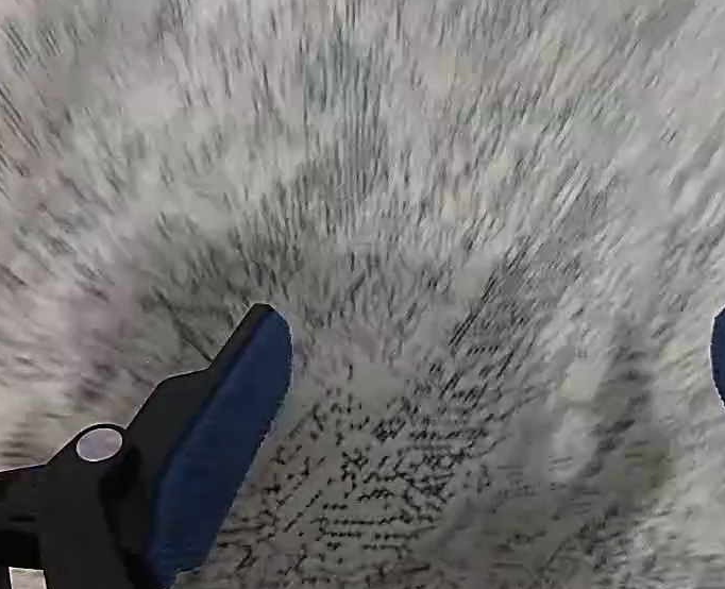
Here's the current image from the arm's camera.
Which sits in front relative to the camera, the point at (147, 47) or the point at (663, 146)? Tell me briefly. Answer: The point at (147, 47), by the look of it.
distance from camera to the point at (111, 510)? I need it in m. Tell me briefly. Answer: Somewhere near 0.077m.
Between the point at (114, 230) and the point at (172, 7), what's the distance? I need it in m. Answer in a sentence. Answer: The distance is about 0.068m.
